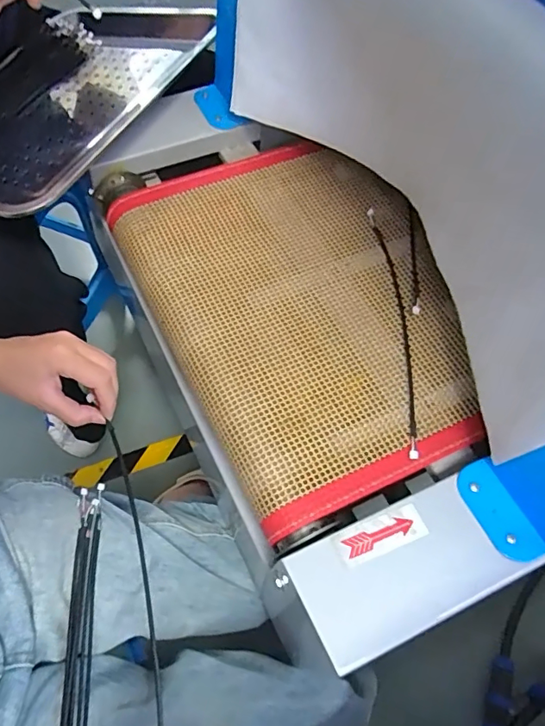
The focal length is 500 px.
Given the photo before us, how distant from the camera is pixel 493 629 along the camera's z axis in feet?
2.990

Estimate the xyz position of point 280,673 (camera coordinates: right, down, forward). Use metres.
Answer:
(0.006, 0.295, 0.464)

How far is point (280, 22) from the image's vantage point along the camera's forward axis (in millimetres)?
495

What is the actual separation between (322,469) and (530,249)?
8.68 inches

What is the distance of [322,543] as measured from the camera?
14.90 inches

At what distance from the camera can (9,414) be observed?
3.257 ft

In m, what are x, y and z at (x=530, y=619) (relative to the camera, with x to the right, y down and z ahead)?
(0.428, 0.437, 0.882)

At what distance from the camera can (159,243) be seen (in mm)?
540

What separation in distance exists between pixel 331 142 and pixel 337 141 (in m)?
0.010

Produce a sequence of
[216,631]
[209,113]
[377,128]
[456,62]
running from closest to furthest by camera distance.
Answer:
1. [456,62]
2. [377,128]
3. [216,631]
4. [209,113]

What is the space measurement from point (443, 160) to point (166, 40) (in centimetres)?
43.6

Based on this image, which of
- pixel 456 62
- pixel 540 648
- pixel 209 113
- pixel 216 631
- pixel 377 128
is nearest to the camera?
pixel 456 62

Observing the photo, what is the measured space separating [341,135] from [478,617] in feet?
2.801

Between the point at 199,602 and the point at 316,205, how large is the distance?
438 millimetres

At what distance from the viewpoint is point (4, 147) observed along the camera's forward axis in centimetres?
56.4

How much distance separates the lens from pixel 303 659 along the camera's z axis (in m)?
0.507

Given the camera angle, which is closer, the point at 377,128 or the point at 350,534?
the point at 350,534

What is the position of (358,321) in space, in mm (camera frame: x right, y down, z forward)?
(80, -38, 507)

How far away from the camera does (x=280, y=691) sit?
44.1cm

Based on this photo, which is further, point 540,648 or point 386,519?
point 540,648

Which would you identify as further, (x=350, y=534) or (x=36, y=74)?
(x=36, y=74)

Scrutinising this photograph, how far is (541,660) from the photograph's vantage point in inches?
34.63

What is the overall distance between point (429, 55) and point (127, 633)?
530mm
